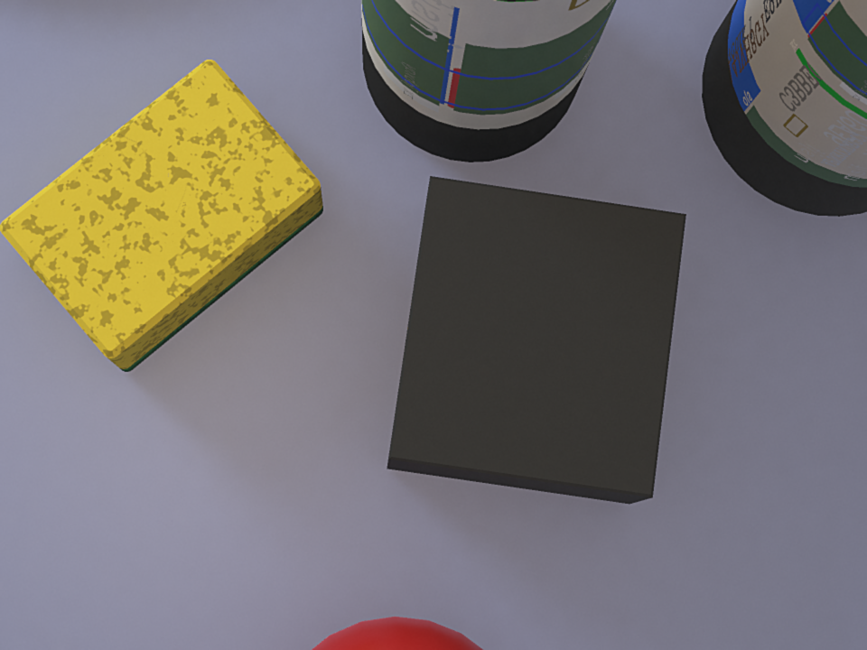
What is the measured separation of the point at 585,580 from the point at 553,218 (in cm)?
12.0

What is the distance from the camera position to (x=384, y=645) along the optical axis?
44.6 centimetres

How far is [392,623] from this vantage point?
1.503 ft

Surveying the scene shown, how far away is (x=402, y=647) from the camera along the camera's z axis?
44.4 cm

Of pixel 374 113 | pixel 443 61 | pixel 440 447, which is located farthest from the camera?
pixel 374 113

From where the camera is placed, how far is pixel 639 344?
0.48m

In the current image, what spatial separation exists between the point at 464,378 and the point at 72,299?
124mm

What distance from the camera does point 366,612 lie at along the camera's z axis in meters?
0.51

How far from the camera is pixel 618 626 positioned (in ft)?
1.67

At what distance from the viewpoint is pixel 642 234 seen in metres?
0.48

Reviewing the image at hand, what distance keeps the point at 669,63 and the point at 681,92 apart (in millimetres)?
11

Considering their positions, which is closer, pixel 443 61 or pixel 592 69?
pixel 443 61

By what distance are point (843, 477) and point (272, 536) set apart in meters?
0.19

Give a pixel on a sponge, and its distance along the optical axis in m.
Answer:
(165, 216), 0.487 m

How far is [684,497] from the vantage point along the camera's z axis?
0.52 m

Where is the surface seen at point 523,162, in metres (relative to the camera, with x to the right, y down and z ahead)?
(0.031, -0.055, 0.531)

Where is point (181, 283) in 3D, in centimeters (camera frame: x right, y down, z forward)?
(-7.8, -1.3, 48.4)

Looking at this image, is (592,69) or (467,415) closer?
(467,415)
